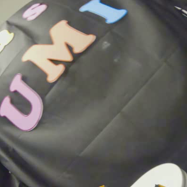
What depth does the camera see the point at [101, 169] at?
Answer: 611 mm.
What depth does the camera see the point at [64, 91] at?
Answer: 725 mm.
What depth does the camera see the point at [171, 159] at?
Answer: 538 mm.
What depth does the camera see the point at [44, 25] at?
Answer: 852 mm.
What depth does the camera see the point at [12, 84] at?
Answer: 849 mm.
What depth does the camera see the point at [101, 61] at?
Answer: 703 mm.
